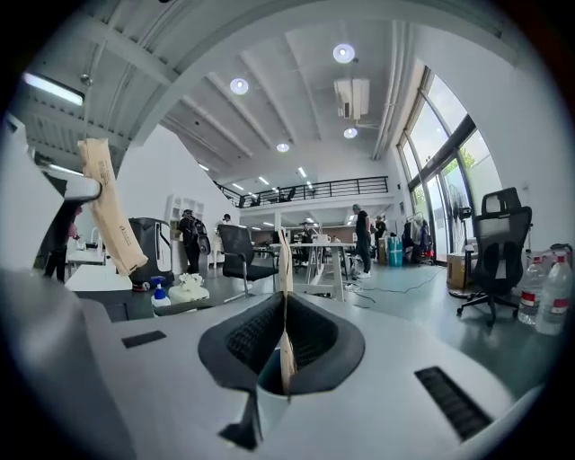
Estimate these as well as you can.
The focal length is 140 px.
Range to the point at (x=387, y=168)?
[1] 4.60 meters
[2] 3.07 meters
[1] 4.60 meters
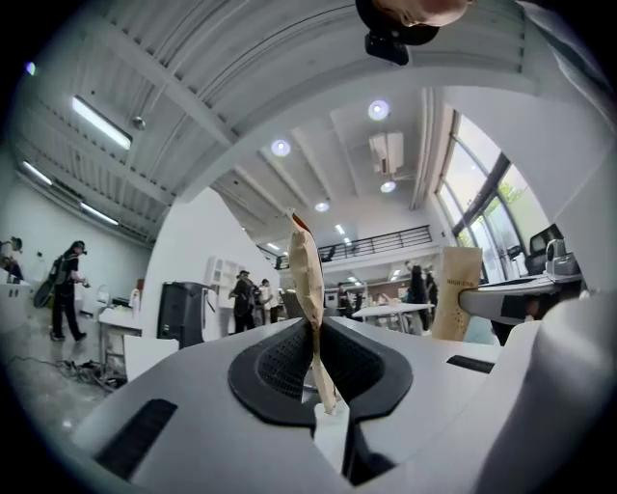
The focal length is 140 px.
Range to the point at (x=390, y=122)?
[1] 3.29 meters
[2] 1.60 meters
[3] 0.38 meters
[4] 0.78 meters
[1] 3.29 meters
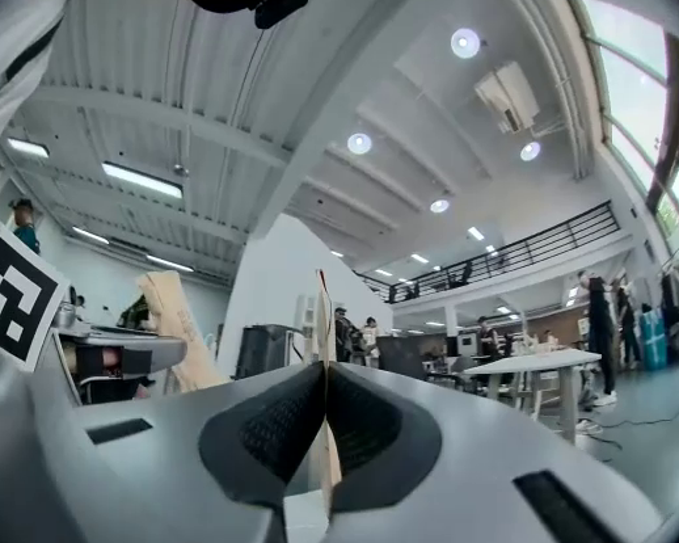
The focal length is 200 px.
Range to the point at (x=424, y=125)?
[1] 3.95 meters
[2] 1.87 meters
[1] 3.95 meters
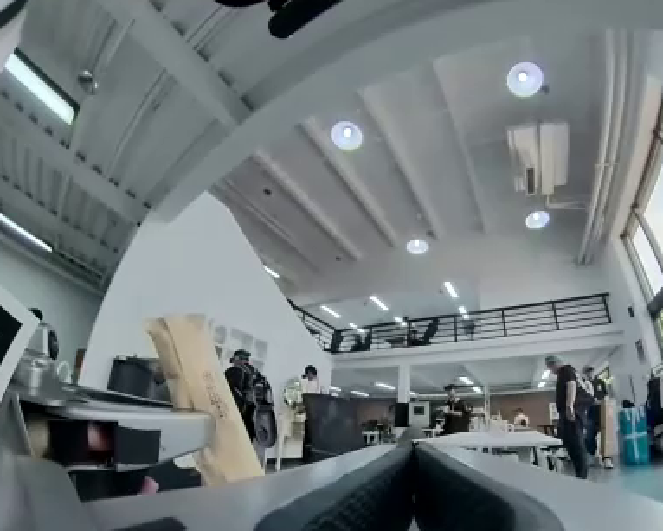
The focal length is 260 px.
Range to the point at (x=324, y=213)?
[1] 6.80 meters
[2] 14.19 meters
[1] 6.80 meters
